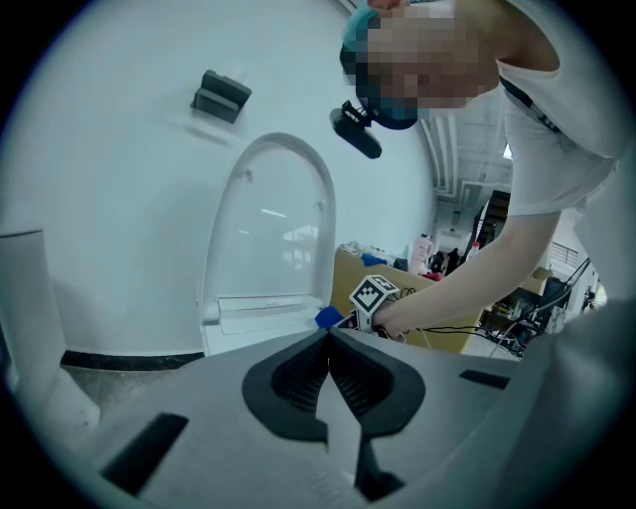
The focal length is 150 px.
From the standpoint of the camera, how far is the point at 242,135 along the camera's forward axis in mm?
411

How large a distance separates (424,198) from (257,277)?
286.1 cm

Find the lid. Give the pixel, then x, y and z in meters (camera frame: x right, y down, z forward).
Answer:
[272,229], at (-0.137, -0.072, 0.403)

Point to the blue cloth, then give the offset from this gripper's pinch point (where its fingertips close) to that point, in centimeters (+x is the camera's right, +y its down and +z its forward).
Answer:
(330, 317), offset (1.5, 11.7, 28.1)

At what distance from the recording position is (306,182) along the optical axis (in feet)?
1.510

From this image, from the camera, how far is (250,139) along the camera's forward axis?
0.434 meters

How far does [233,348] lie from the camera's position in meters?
0.238

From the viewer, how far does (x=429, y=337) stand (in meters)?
0.514

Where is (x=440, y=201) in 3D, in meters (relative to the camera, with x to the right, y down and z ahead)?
(3.192, -1.455, 3.319)

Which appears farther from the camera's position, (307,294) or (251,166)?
(307,294)

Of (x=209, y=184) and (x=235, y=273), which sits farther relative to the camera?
(x=209, y=184)

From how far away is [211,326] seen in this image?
0.261 metres

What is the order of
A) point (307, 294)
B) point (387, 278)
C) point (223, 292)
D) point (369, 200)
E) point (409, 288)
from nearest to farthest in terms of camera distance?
point (223, 292)
point (307, 294)
point (409, 288)
point (387, 278)
point (369, 200)

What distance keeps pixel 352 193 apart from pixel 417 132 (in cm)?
176.4

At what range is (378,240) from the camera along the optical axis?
4.193 ft

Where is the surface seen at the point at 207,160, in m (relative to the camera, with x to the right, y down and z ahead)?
(-0.367, -0.303, 0.365)

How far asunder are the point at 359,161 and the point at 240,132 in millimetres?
708

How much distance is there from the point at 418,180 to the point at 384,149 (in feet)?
3.920

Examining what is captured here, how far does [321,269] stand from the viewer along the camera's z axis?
0.520 m
